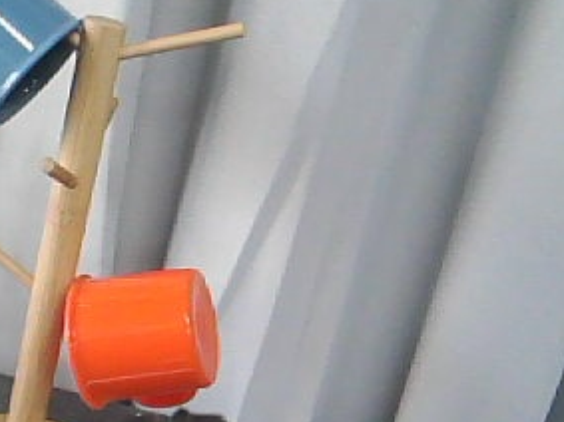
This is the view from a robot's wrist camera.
The camera is separated from point [104, 283] by 20.7in.
As far as I can tell, point [258, 64] is 23.7in from the camera.
Measured in 3D, the distance from point [461, 417] to point [327, 42] is 10.8in.
The depth at point [461, 417] is 27.0in.
From the viewpoint of this photo, point [511, 389] is 26.4in away.
Point [266, 335] is at a depth of 26.1in.
The range from the camera to point [327, 42] is 23.2in.
Measured from the camera, point [553, 182] is 24.4in away.
